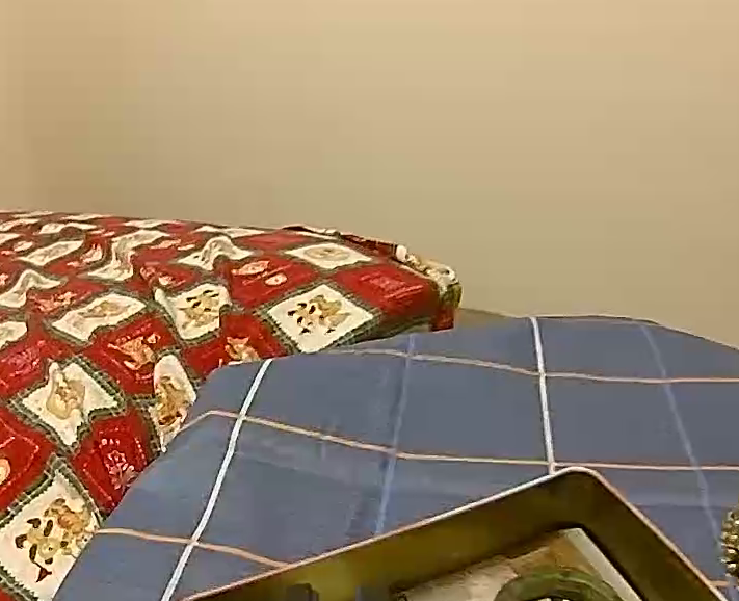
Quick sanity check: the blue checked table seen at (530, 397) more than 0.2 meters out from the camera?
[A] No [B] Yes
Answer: [B] Yes
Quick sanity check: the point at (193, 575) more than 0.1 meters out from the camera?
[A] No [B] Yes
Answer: [B] Yes
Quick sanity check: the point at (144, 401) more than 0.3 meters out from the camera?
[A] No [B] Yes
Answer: [B] Yes
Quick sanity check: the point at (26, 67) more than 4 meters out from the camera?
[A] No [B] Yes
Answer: [A] No
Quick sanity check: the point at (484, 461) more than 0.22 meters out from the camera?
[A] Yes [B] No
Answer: [A] Yes
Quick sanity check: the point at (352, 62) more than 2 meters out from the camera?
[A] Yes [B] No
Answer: [B] No
